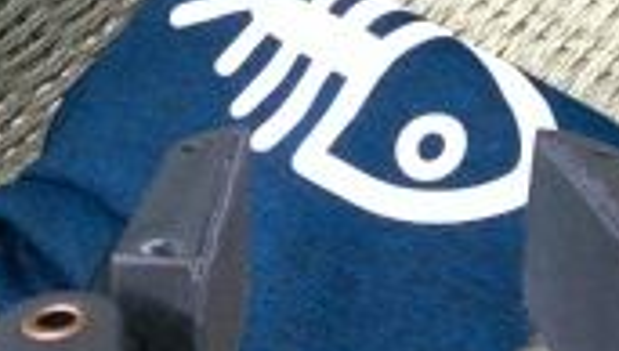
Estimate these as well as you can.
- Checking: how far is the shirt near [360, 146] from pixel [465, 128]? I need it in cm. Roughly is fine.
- 3 cm.
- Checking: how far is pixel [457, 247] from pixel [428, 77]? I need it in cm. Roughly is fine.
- 5 cm.
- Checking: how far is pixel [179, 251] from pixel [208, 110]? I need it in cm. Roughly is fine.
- 19 cm.
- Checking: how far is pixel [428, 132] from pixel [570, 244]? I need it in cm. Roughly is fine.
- 14 cm.
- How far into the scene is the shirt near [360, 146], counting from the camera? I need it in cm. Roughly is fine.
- 23 cm.
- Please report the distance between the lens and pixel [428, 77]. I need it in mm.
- 235 mm.
